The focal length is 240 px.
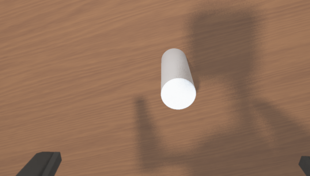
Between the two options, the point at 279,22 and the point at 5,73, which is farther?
the point at 5,73

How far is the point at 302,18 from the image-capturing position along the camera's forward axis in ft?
0.80

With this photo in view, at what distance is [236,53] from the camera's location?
26.1cm

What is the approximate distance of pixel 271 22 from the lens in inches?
9.72

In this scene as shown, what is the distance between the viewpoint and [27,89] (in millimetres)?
287

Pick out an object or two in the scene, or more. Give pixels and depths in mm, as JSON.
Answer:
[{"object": "cylinder", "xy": [176, 80], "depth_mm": 186}]

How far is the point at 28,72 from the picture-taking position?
278 millimetres

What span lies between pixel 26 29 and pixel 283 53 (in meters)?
0.27

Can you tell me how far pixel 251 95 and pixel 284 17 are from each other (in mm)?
90

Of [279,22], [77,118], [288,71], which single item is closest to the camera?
[279,22]

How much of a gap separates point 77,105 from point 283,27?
24.5 centimetres

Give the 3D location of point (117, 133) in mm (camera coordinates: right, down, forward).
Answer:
(-47, 57, 310)

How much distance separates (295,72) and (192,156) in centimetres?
16.0

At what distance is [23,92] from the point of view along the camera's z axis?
0.947 ft

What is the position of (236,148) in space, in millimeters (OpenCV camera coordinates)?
(106, 78, 315)

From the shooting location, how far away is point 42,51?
266mm

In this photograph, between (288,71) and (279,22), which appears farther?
(288,71)
